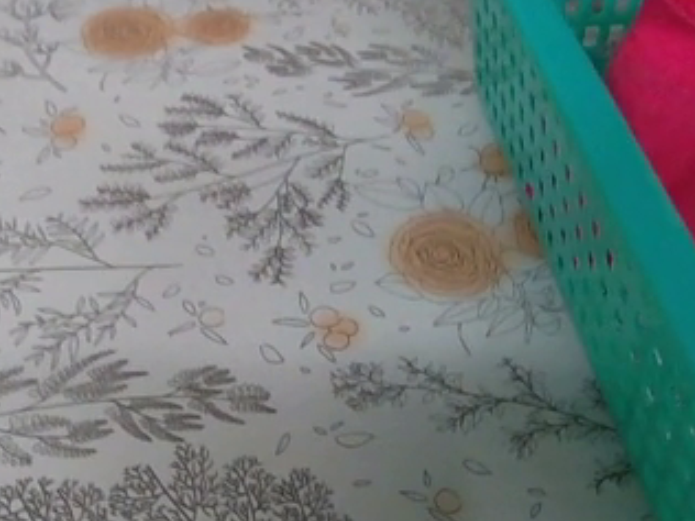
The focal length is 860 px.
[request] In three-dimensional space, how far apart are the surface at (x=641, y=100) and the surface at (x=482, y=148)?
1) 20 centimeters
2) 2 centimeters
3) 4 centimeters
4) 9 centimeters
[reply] 4)
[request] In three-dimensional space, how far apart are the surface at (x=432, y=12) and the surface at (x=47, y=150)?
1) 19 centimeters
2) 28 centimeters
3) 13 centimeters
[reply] 1)
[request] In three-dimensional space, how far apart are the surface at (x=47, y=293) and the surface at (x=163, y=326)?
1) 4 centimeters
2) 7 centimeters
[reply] 1)
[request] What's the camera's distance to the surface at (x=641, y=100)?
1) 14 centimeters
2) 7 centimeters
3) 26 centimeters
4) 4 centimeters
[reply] 3)
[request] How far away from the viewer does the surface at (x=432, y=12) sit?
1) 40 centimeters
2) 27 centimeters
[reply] 1)
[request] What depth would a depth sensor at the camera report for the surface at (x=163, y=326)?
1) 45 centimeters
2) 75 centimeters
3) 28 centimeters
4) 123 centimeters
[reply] 3)
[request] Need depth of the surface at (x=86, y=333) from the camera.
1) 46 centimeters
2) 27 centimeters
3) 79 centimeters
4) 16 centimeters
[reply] 2)
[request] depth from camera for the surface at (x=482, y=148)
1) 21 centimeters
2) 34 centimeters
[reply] 2)
